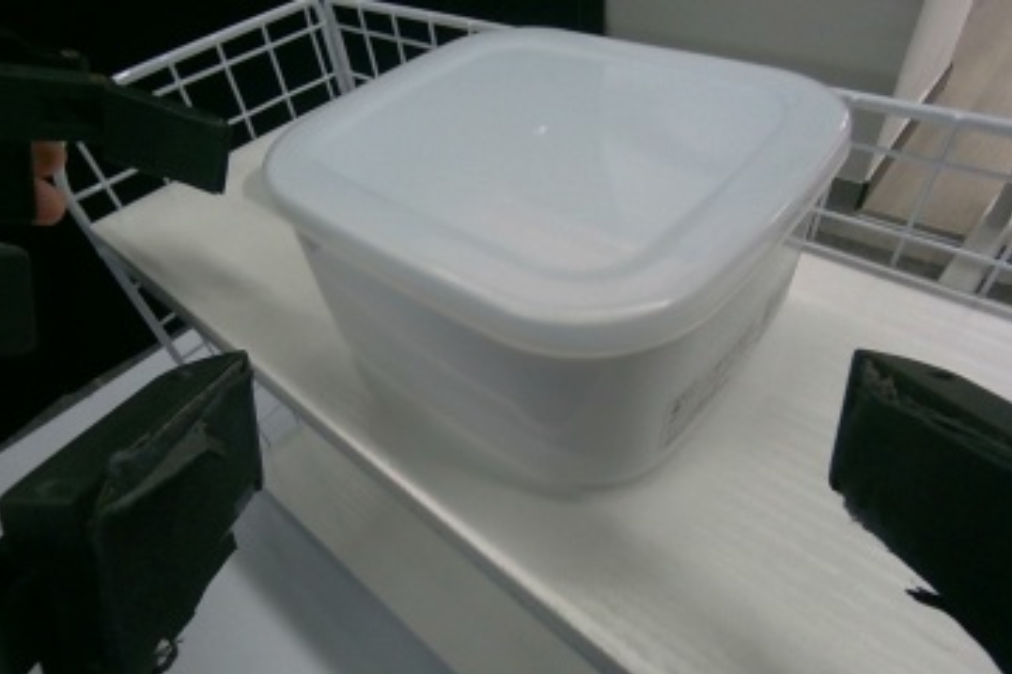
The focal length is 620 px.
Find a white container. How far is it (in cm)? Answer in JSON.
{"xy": [596, 274], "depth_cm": 11.2}
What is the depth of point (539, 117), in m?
0.16
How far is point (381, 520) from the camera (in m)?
0.36
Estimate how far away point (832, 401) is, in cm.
16.1
